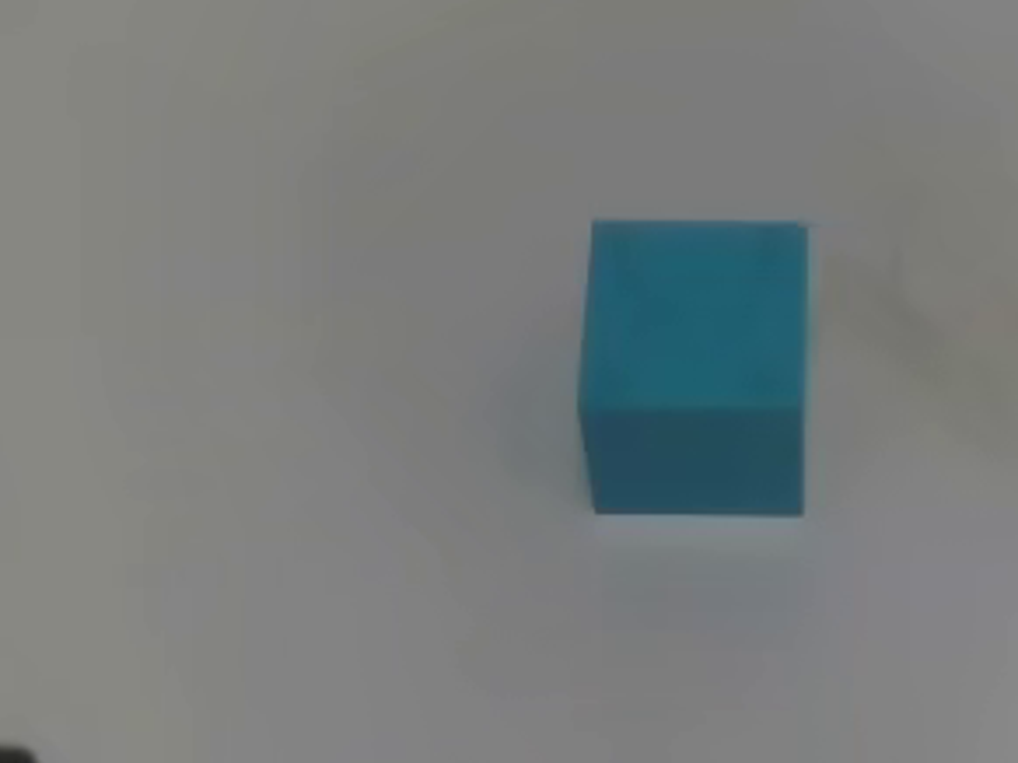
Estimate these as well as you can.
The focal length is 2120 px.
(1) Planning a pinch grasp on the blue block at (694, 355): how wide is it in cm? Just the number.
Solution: 3.8
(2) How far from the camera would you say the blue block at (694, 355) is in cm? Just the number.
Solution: 36.5
